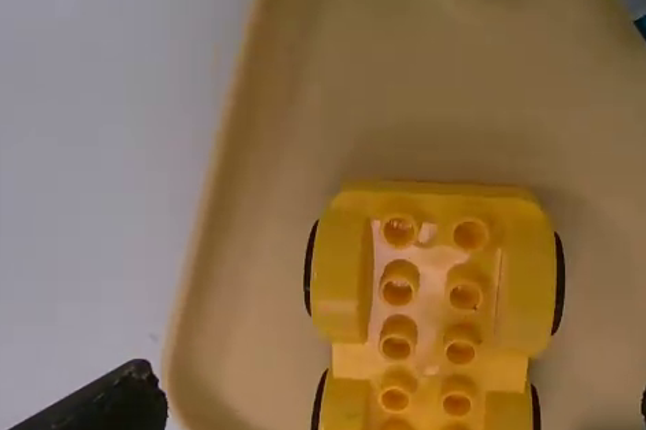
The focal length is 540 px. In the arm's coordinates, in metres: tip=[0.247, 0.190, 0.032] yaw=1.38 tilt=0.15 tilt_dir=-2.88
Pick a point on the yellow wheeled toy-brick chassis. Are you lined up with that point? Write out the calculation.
Yellow wheeled toy-brick chassis: pixel (428, 338)
Spot straight below the gripper: (411, 286)
Offset right in the image ≈ 0.005 m
Offset up in the image ≈ -0.016 m
Image right, in the arm's axes = (cos(yaw), sin(yaw)) = (cos(1.38), sin(1.38)) = (0.190, 0.982)
Image up, in the arm's axes = (-sin(yaw), cos(yaw)) = (-0.982, 0.190)
Move = offset right × image right + offset up × image up = 0.005 × (0.190, 0.982) + (-0.016) × (-0.982, 0.190) = (0.017, 0.002) m
Target = tip + move = (0.247, 0.190) + (0.017, 0.002) = (0.264, 0.192) m
Distance to move = √(0.017² + 0.002²) = 0.017 m
Lined up (within 0.02 m)? 0.017 < 0.02, so yes
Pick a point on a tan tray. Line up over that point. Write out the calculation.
Tan tray: pixel (469, 96)
Spot straight below the gripper: (411, 286)
Offset right in the image ≈ 0.015 m
Offset up in the image ≈ 0.044 m
Image right, in the arm's axes = (cos(yaw), sin(yaw)) = (cos(1.38), sin(1.38)) = (0.190, 0.982)
Image up, in the arm's axes = (-sin(yaw), cos(yaw)) = (-0.982, 0.190)
Move = offset right × image right + offset up × image up = 0.015 × (0.190, 0.982) + 0.044 × (-0.982, 0.190) = (-0.040, 0.023) m
Target = tip + move = (0.247, 0.190) + (-0.040, 0.023) = (0.207, 0.213) m
Distance to move = √((-0.040)² + 0.023²) = 0.046 m
Lined up before the move (within 0.02 m)? 0.046 ≥ 0.02, so no
